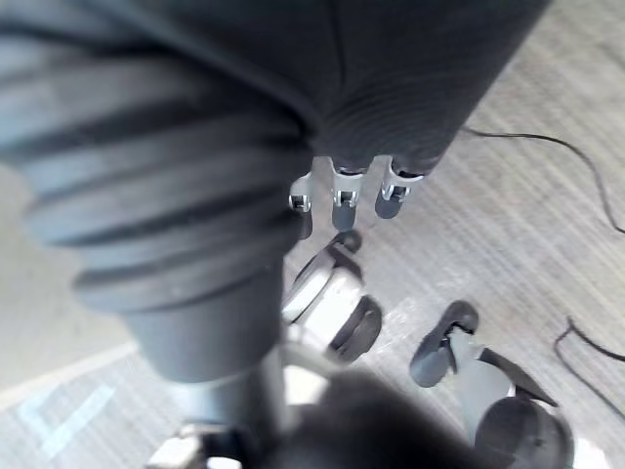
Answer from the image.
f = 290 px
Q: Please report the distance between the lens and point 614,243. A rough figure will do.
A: About 585 mm from the camera.
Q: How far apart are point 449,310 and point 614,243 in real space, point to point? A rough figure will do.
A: Straight line: 365 mm.
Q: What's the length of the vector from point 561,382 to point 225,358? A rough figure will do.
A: Approximately 819 mm.
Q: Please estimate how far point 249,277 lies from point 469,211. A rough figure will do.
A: That's roughly 647 mm.
